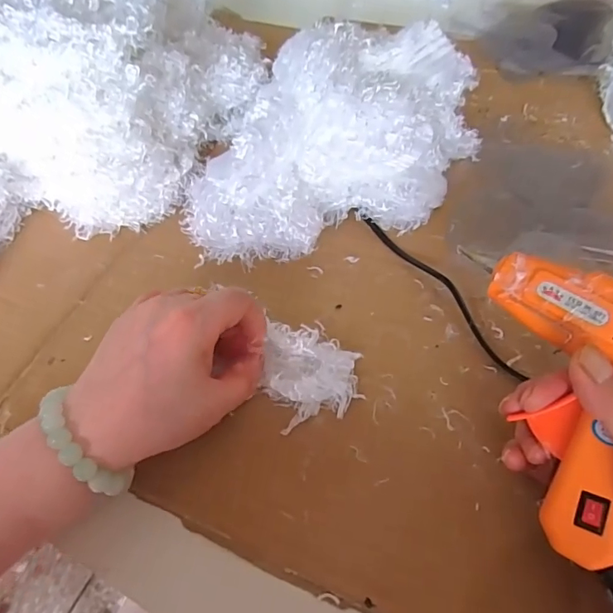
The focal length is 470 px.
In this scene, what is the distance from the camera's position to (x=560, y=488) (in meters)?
0.21

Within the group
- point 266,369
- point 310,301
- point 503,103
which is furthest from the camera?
point 503,103

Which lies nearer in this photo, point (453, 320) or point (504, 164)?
point (453, 320)

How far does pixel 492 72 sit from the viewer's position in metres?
0.48

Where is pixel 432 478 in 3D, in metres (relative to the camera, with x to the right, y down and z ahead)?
(0.069, 0.094, 0.258)

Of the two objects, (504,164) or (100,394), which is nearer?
(100,394)

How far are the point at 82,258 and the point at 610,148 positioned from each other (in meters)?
0.45

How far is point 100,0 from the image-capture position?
0.39 m

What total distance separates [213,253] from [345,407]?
158mm

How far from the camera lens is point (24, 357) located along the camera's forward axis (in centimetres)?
32.7

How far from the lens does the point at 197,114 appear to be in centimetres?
41.2

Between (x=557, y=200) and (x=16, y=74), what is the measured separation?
43.1cm

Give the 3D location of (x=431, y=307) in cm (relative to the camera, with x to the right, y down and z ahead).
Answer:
(8.5, 0.1, 32.1)

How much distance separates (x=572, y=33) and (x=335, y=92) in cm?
37.3

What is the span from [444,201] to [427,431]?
19.4 centimetres

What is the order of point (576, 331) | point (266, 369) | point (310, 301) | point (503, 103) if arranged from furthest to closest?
point (503, 103), point (310, 301), point (266, 369), point (576, 331)

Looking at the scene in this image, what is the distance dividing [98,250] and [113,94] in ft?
0.39

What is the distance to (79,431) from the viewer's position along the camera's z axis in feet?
0.73

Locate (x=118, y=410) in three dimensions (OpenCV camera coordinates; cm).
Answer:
(-9.0, 5.0, 22.7)

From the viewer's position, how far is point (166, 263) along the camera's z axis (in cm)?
36.5

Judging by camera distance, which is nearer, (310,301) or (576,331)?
(576,331)

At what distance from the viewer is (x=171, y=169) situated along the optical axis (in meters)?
0.39

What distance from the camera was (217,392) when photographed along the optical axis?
0.25 m
